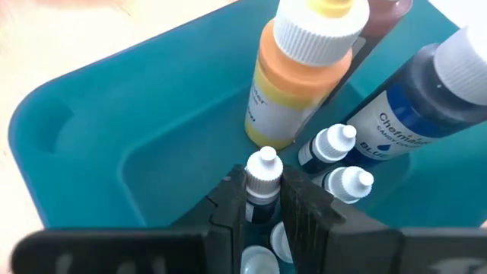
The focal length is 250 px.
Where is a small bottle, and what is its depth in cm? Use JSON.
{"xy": [330, 144], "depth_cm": 11.5}
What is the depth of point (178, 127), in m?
0.157
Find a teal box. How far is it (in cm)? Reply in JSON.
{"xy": [127, 137], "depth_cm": 14.1}
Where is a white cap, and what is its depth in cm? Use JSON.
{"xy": [460, 55], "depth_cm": 7.9}
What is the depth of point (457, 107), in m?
0.089
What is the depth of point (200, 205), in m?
0.069
